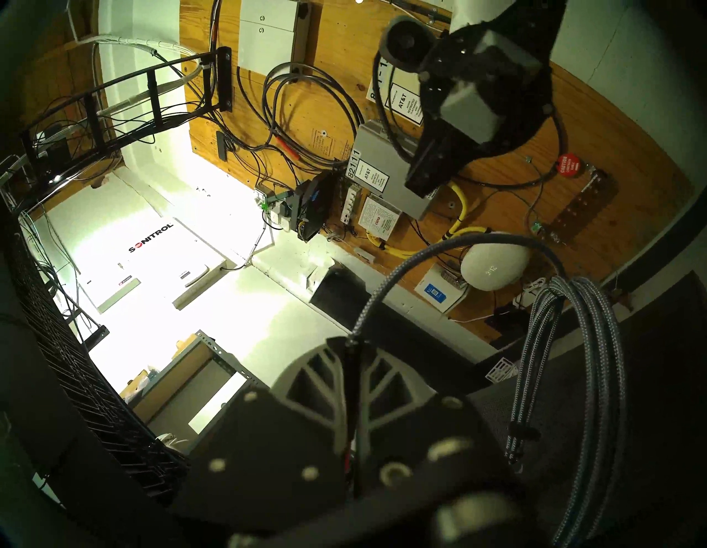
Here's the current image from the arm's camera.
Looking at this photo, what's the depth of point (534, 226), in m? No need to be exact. 0.92 meters
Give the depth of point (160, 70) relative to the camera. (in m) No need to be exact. 1.38 meters
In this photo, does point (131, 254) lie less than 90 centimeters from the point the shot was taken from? no
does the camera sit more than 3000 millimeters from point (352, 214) no
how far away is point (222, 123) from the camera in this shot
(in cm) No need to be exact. 147 centimeters
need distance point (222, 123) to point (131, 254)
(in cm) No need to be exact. 115 centimeters
